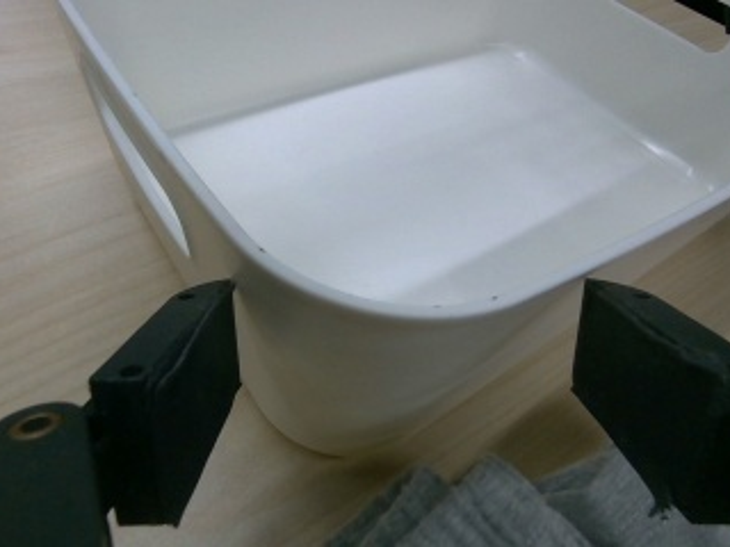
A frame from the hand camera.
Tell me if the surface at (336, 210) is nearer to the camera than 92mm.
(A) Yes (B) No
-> (B) No
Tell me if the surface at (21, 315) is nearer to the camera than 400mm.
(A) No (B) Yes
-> (B) Yes
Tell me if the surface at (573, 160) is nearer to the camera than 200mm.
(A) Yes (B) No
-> (B) No
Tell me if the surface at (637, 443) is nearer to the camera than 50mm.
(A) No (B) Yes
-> (A) No
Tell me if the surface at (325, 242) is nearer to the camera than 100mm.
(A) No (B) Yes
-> (A) No
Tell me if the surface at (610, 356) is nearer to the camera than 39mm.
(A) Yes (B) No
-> (B) No
